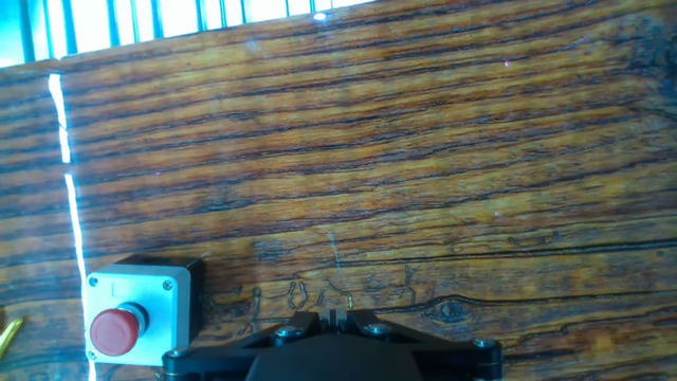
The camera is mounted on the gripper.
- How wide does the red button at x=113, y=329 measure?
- It's about 3.2 centimetres across.
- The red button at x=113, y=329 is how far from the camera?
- It's about 33.9 centimetres away.
